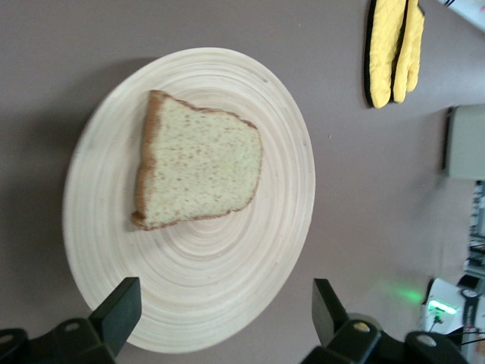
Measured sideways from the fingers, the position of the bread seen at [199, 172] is 3 cm to the left.
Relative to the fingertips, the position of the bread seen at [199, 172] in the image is higher.
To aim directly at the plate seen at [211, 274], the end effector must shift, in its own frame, down.
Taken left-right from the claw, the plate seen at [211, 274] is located 3 cm to the left.
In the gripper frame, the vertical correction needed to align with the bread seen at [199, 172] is 6 cm up.
